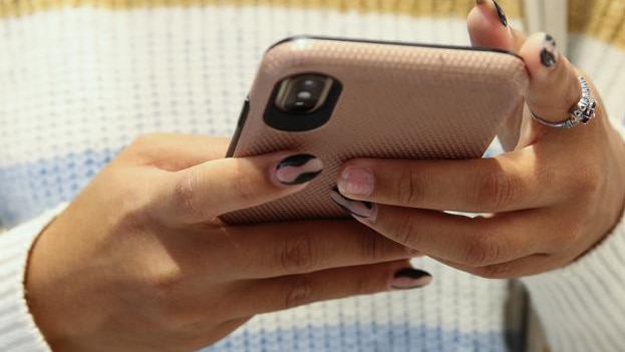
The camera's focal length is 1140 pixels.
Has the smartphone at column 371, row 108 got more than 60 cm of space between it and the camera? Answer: no
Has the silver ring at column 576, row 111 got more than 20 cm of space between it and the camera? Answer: yes
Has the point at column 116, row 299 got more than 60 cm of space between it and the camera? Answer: no
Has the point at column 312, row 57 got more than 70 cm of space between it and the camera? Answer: no
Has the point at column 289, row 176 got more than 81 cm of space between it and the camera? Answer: no
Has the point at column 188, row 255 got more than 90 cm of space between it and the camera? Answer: no
